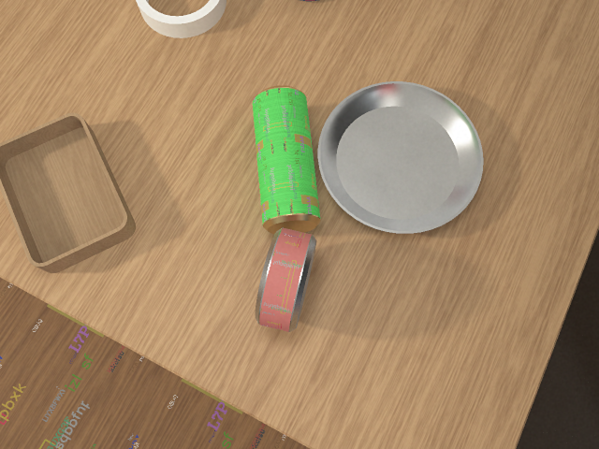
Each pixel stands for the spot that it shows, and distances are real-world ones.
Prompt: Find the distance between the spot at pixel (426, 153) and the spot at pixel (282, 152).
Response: About 6 inches

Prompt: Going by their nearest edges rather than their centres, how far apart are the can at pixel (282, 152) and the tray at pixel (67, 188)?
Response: About 5 inches

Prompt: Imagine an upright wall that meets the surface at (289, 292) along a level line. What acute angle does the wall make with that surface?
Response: About 67 degrees

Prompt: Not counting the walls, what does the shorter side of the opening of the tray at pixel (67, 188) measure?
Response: About 3 inches

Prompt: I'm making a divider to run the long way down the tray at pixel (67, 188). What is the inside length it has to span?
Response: About 5 inches

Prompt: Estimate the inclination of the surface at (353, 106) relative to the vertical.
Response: About 45 degrees

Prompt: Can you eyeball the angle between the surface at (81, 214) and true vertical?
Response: About 90 degrees

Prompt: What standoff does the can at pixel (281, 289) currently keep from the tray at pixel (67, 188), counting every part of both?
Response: About 5 inches

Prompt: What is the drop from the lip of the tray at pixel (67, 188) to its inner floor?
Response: About 1 inch

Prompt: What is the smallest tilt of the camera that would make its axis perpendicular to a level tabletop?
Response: About 17 degrees

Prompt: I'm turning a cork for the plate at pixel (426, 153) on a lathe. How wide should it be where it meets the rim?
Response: About 6 inches

